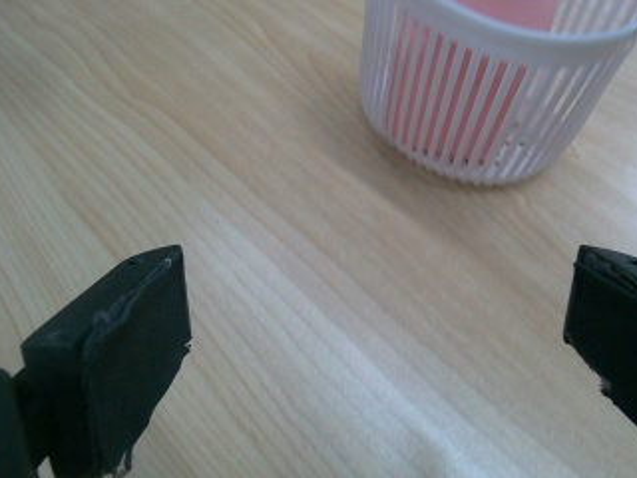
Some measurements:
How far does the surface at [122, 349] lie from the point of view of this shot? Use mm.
68 millimetres
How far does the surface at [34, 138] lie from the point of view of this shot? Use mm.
263 millimetres
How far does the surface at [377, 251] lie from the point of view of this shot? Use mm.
208 millimetres
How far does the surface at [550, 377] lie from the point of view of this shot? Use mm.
171 millimetres
